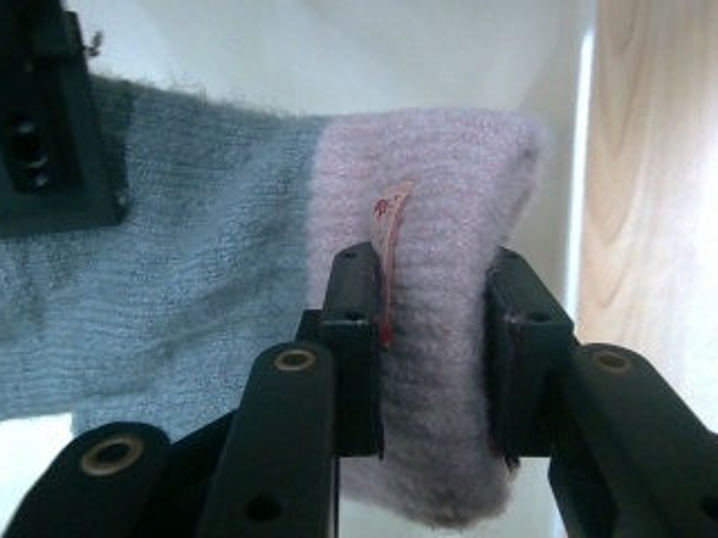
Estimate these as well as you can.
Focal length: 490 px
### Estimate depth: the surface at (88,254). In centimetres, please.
13.1 centimetres

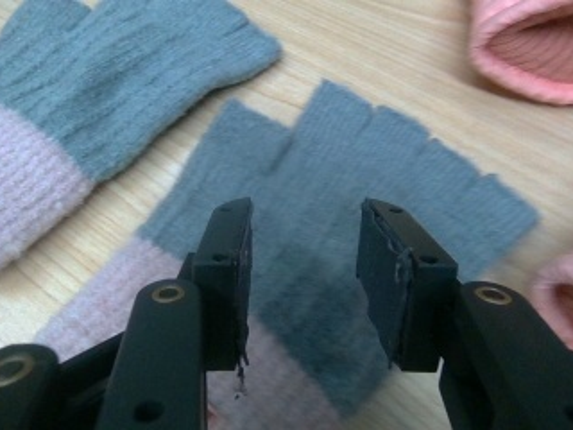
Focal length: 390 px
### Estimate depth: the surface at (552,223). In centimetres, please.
14.8 centimetres

